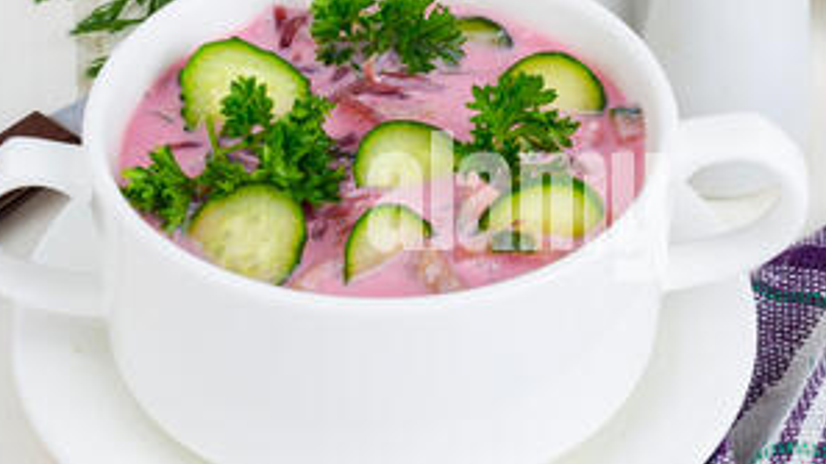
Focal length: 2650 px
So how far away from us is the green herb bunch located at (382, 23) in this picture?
22.9 inches.
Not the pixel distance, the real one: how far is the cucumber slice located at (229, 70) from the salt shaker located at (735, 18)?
5.3 inches.
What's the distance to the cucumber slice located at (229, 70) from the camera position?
22.4 inches.
